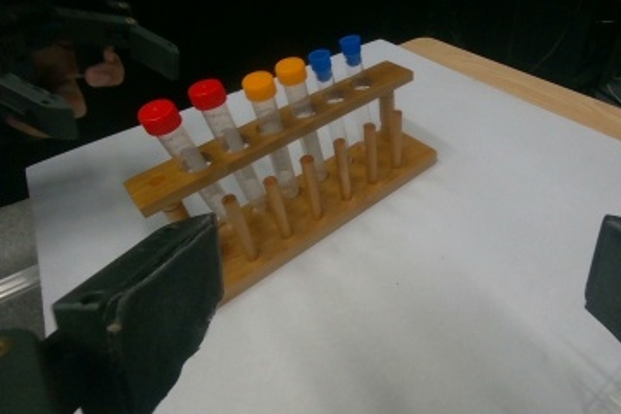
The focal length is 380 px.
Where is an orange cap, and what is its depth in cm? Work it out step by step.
Pixel: (257, 81)
Opposite edges: (244, 89), (273, 83)
Size in pixels = √((273 - 244)² + (89 - 83)²) = 30 px
Actual size ≈ 1.9 cm
Distance from the camera = focal length · actual size / size in pixels = 380 · 1.9 / 30 = 24.1 cm
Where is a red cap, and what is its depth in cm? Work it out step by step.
Pixel: (159, 116)
Opposite edges: (142, 125), (176, 108)
Size in pixels = √((176 - 142)² + (125 - 108)²) = 38 px
Actual size ≈ 2.1 cm
Distance from the camera = focal length · actual size / size in pixels = 380 · 2.1 / 38 = 21.0 cm
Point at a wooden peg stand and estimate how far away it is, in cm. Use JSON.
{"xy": [264, 237], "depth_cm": 29.5}
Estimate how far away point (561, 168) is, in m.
0.351
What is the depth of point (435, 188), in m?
0.344
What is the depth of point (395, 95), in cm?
47.2
